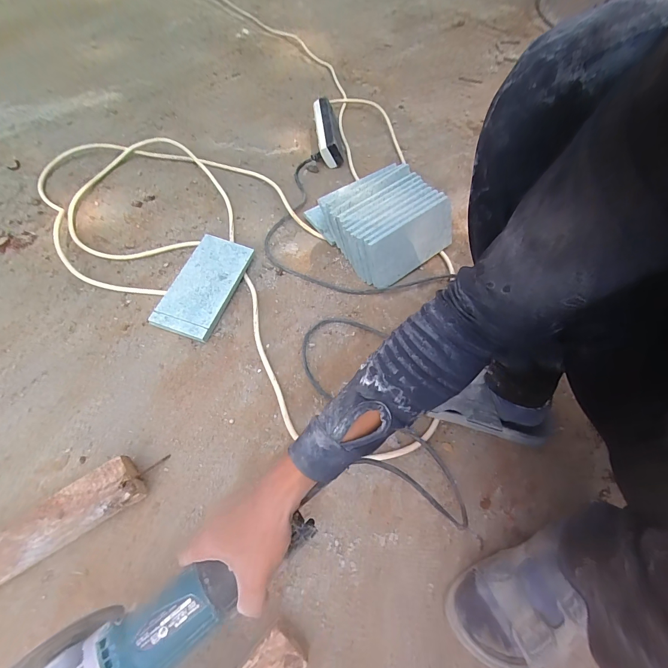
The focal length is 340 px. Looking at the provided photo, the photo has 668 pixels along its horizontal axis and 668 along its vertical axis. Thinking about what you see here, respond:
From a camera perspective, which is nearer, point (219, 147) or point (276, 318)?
point (276, 318)

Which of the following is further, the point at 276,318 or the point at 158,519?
the point at 276,318

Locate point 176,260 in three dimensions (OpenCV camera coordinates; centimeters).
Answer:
(-30.7, -14.3, 67.1)

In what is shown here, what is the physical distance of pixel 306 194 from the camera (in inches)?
31.11

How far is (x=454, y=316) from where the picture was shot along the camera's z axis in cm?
28.8

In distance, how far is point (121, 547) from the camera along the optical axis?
0.437m

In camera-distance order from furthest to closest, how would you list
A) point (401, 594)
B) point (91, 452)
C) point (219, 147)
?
point (219, 147) → point (91, 452) → point (401, 594)

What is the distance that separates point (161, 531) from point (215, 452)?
0.112 meters

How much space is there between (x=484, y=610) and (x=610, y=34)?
1.757 feet

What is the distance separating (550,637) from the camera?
1.244 feet

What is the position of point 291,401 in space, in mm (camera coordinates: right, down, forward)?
(-67, 106, 541)

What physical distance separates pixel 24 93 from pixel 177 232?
27.39 inches

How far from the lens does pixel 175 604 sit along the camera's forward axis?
29.2 centimetres

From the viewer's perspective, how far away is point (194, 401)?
53.3 cm

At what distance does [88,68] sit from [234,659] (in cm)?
149.4

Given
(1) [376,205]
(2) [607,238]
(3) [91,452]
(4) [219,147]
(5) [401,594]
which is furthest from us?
(4) [219,147]

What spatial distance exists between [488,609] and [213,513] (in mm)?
344

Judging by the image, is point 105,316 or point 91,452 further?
point 105,316

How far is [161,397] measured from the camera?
0.534m

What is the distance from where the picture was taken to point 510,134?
25.0 centimetres

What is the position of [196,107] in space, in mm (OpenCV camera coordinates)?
(-373, -612, 927)

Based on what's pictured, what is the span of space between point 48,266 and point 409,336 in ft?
2.327

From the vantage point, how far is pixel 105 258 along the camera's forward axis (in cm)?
66.1
